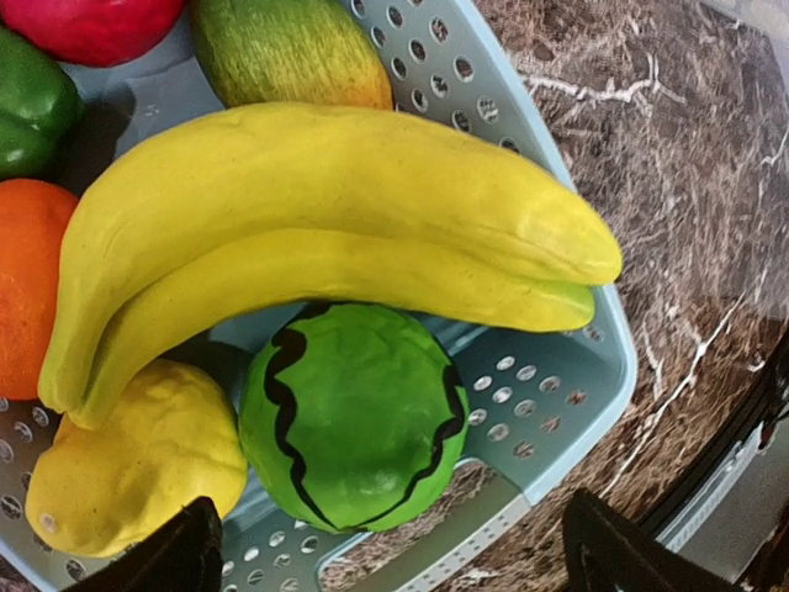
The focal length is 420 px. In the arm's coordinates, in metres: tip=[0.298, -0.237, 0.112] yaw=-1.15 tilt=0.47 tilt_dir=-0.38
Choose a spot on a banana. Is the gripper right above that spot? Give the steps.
Banana: at (264, 270)
Going straight down, the gripper lands at: (372, 488)
Gap right in the image ≈ -0.023 m
Gap up in the image ≈ 0.059 m
Image right, in the arm's axes = (cos(yaw), sin(yaw)) = (cos(-1.15), sin(-1.15)) = (0.408, -0.913)
Image up, in the arm's axes = (-sin(yaw), cos(yaw)) = (0.913, 0.408)
Move = gap right · image right + gap up · image up = -0.023 · (0.408, -0.913) + 0.059 · (0.913, 0.408) = (0.044, 0.045) m
Target = tip + move = (0.298, -0.237) + (0.044, 0.045) = (0.342, -0.192) m
Distance to move = √(0.044² + 0.045²) = 0.063 m
Lined up (within 0.02 m)? 0.063 ≥ 0.02, so no
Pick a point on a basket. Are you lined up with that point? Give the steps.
Basket: at (546, 394)
Going straight down, the gripper lands at: (372, 488)
Gap right in the image ≈ 0.081 m
Gap up in the image ≈ 0.009 m
Image right, in the arm's axes = (cos(yaw), sin(yaw)) = (cos(-1.15), sin(-1.15)) = (0.408, -0.913)
Image up, in the arm's axes = (-sin(yaw), cos(yaw)) = (0.913, 0.408)
Move = gap right · image right + gap up · image up = 0.081 · (0.408, -0.913) + 0.009 · (0.913, 0.408) = (0.041, -0.070) m
Target = tip + move = (0.298, -0.237) + (0.041, -0.070) = (0.339, -0.307) m
Distance to move = √(0.041² + (-0.070)²) = 0.081 m
Lined up (within 0.02 m)? 0.081 ≥ 0.02, so no
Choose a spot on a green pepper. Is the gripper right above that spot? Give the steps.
Green pepper: at (42, 107)
Going straight down, the gripper lands at: (372, 488)
Gap right in the image ≈ -0.100 m
Gap up in the image ≈ 0.117 m
Image right, in the arm's axes = (cos(yaw), sin(yaw)) = (cos(-1.15), sin(-1.15)) = (0.408, -0.913)
Image up, in the arm's axes = (-sin(yaw), cos(yaw)) = (0.913, 0.408)
Move = gap right · image right + gap up · image up = -0.100 · (0.408, -0.913) + 0.117 · (0.913, 0.408) = (0.066, 0.139) m
Target = tip + move = (0.298, -0.237) + (0.066, 0.139) = (0.364, -0.098) m
Distance to move = √(0.066² + 0.139²) = 0.154 m
Lined up (within 0.02 m)? 0.154 ≥ 0.02, so no
